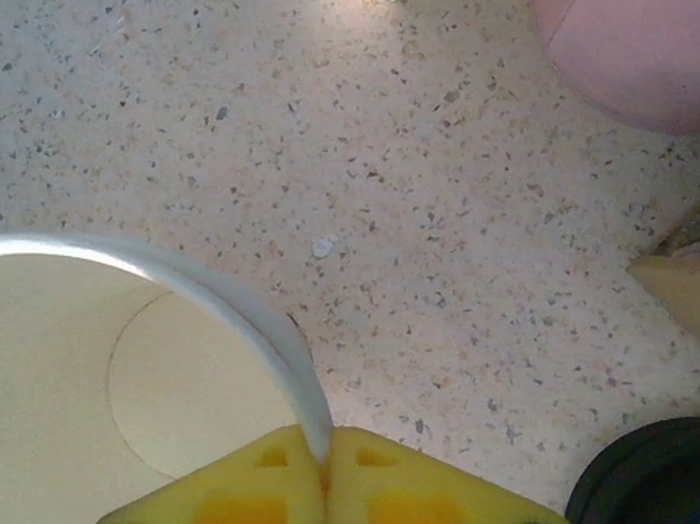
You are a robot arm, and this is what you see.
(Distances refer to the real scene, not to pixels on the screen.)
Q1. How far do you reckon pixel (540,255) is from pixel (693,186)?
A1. 2.2 in.

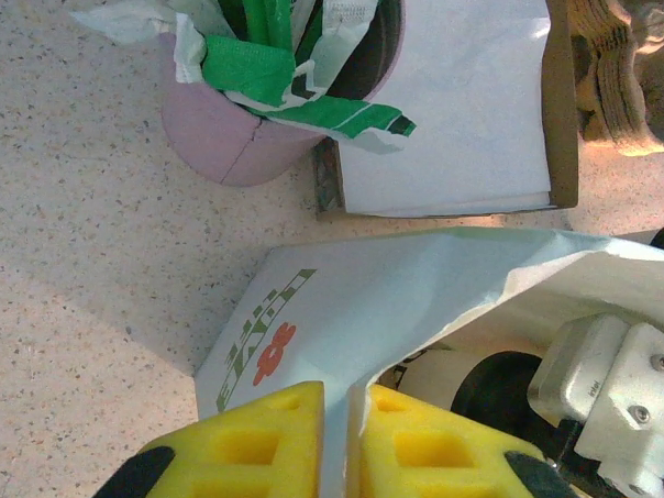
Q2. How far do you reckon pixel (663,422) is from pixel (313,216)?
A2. 9.7 in.

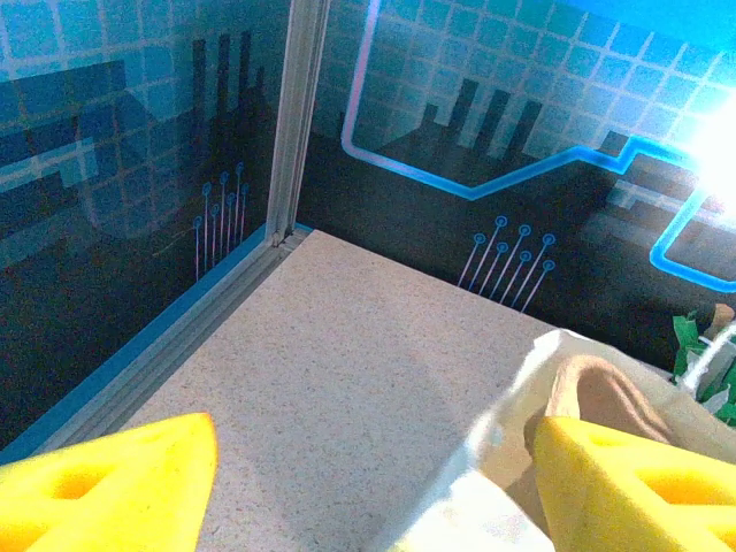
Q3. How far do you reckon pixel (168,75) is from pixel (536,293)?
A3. 22.9 in.

